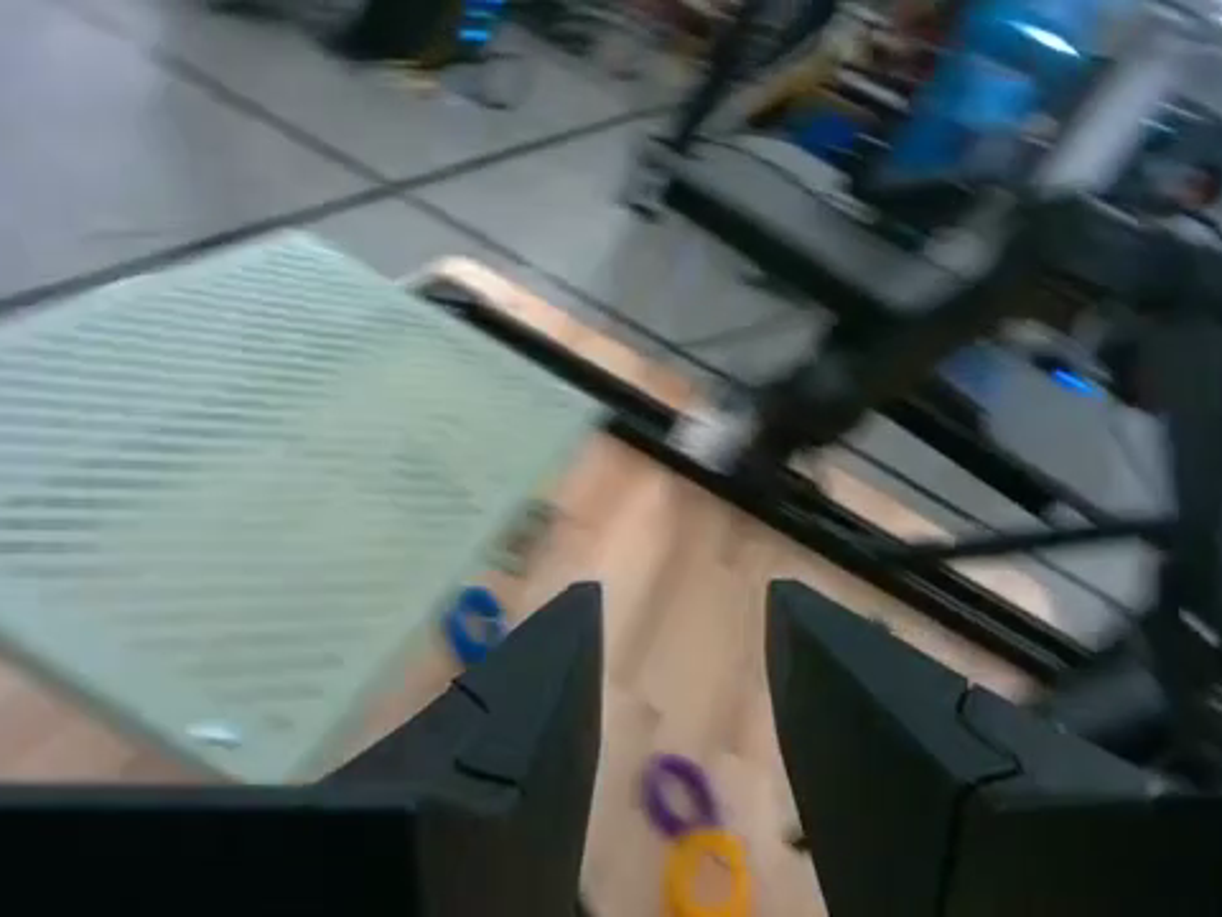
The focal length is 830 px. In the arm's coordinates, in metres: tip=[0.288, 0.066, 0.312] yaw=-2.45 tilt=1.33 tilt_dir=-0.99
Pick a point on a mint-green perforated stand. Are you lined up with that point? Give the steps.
Mint-green perforated stand: at (187, 480)
Where the gripper would land if it went straight down: below the picture
Error right in the picture ~ -0.124 m
Error up in the picture ~ 0.188 m
Picture right, in the arm's axes = (cos(yaw), sin(yaw)) = (cos(-2.45), sin(-2.45)) = (-0.770, -0.638)
Picture up, in the arm's axes = (-sin(yaw), cos(yaw)) = (0.638, -0.770)
Move = error right * picture right + error up * picture up = -0.124 * (-0.770, -0.638) + 0.188 * (0.638, -0.770) = (0.215, -0.066) m
Goal = tip + move = (0.288, 0.066) + (0.215, -0.066) = (0.503, 0.000) m
Distance to move = sqrt(0.215**2 + (-0.066)**2) = 0.225 m
Lined up (within 0.02 m)? 0.225 >= 0.02, so no
